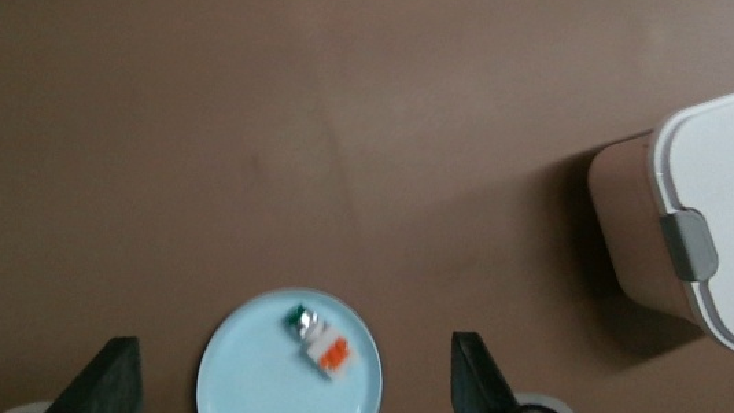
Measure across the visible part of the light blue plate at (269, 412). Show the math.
True size ≈ 18.5 cm
Edges: (198, 378), (382, 378)
Size in the image = 382 − 198 = 184 px
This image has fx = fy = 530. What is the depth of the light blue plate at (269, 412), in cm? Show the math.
Depth = focal length × true size ÷ size in the image = 530 × 18.5 ÷ 184 = 53.3 cm
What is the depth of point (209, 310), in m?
0.531
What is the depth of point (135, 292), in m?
0.519
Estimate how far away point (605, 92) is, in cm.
66.6
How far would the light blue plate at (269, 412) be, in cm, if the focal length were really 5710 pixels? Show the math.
Depth = focal length × true size ÷ size in the image = 5710 × 18.5 ÷ 184 = 574.1 cm
